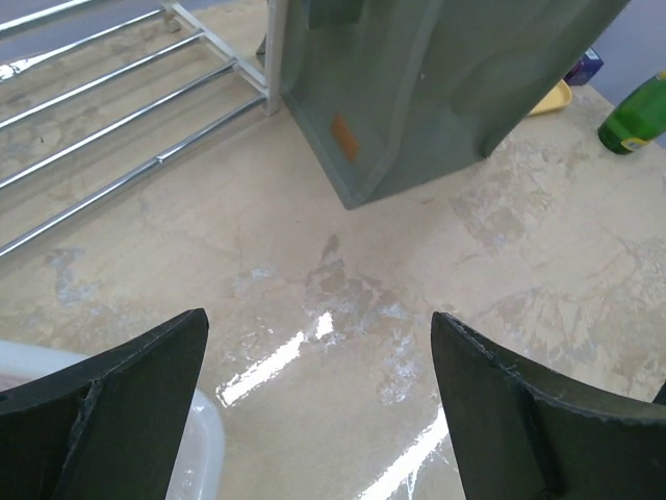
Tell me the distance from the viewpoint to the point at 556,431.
2.6 inches.

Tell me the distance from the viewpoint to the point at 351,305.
15.4 inches.

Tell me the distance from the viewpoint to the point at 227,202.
16.2 inches.

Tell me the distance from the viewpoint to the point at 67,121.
16.3 inches.

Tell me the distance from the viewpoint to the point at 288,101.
19.0 inches.

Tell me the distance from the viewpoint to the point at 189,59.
19.0 inches.

